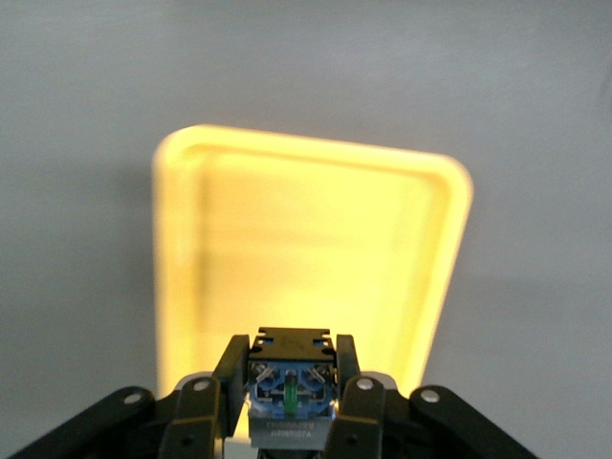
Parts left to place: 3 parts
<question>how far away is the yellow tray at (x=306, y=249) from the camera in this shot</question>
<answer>Approximately 35.9 cm.</answer>
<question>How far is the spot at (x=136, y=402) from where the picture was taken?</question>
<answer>Approximately 10.9 cm.</answer>
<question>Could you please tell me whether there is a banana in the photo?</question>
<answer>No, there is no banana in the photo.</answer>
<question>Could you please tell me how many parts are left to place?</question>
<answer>There are 3 parts left to place.</answer>
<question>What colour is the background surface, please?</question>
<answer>The background surface is grey.</answer>
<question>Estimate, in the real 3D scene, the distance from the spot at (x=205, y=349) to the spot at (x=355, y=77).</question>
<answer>Approximately 31.1 cm.</answer>
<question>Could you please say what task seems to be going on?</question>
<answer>Gripping a small connector-like part</answer>
